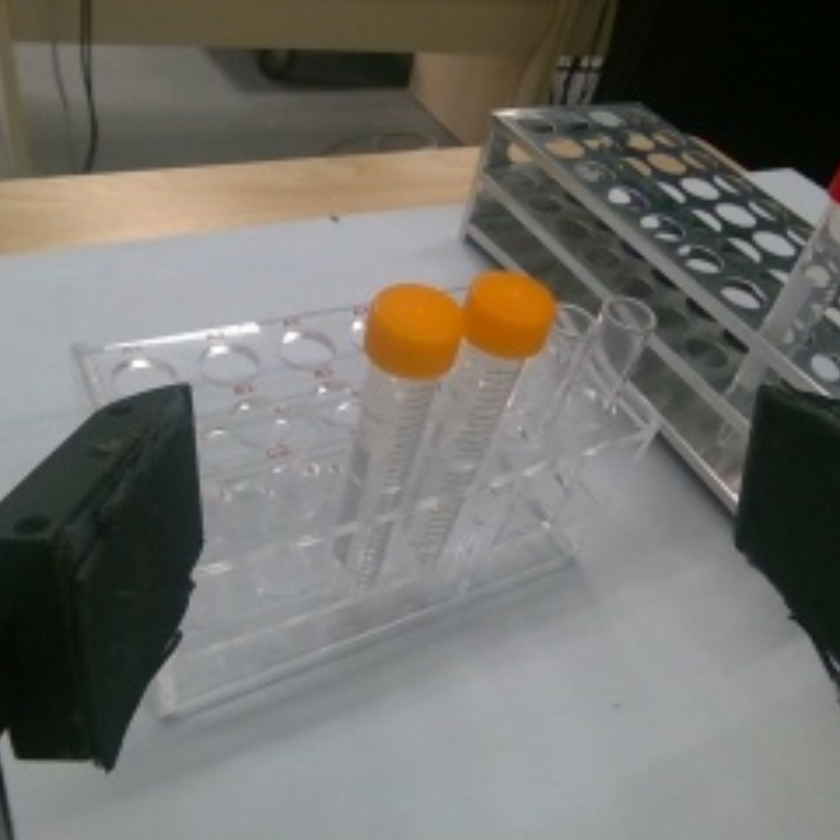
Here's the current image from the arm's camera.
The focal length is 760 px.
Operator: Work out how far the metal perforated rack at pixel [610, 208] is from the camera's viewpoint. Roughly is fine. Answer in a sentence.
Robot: Seen from the camera, the metal perforated rack at pixel [610, 208] lies at a depth of 32 cm.
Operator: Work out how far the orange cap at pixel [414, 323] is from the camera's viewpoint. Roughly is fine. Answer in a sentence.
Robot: Seen from the camera, the orange cap at pixel [414, 323] lies at a depth of 16 cm.
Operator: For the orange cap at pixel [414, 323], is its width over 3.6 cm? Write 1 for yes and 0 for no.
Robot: 0
